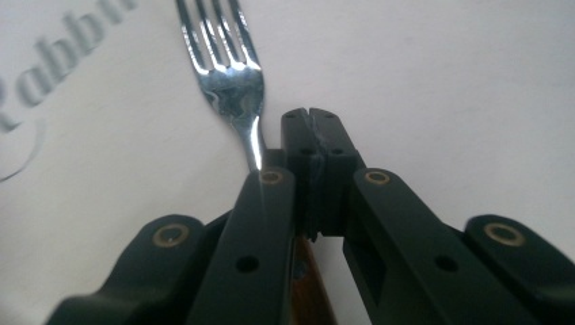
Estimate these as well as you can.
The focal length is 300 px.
The surface at <200, 175> has a depth from the camera of 0.106 meters.
The image puts the fork at pixel <224, 72> at a depth of 0.113 meters.
Seen from the camera, the surface at <67, 274> lies at a depth of 0.096 meters.
Judging by eye, the surface at <14, 119> is 0.102 meters from the camera.
Along the camera's viewing axis, the surface at <129, 25> is 0.111 meters out.
In camera coordinates, the surface at <351, 71> has a depth of 0.118 meters.
